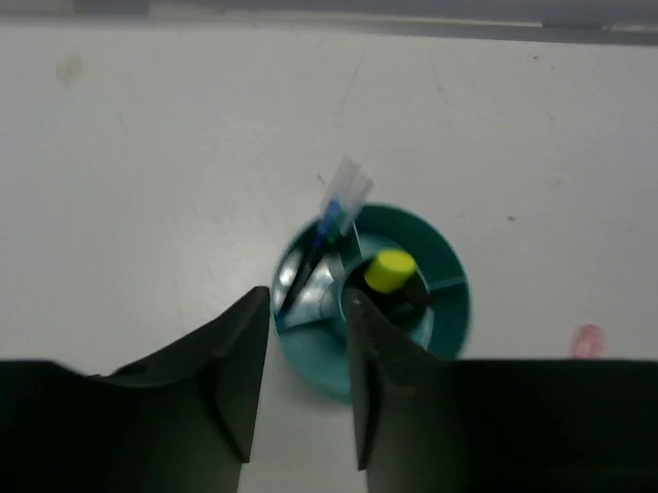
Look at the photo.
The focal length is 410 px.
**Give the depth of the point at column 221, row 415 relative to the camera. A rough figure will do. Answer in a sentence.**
The point at column 221, row 415 is at a depth of 0.09 m.

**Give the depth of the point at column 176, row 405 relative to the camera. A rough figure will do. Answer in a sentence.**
The point at column 176, row 405 is at a depth of 0.06 m.

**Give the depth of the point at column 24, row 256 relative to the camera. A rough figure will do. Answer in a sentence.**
The point at column 24, row 256 is at a depth of 0.35 m.

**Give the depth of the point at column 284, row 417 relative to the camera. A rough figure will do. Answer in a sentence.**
The point at column 284, row 417 is at a depth of 0.35 m.

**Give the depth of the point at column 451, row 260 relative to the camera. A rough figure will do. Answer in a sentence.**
The point at column 451, row 260 is at a depth of 0.31 m.

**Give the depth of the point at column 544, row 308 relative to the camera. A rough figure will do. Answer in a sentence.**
The point at column 544, row 308 is at a depth of 0.40 m.

